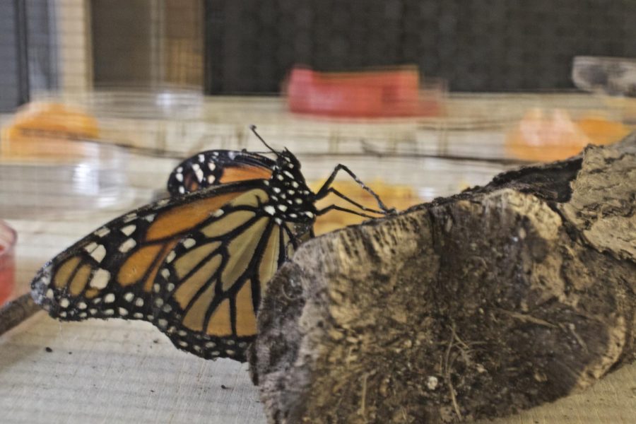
A ruler laid along the monarch butterfly would read about 2.4 inches.
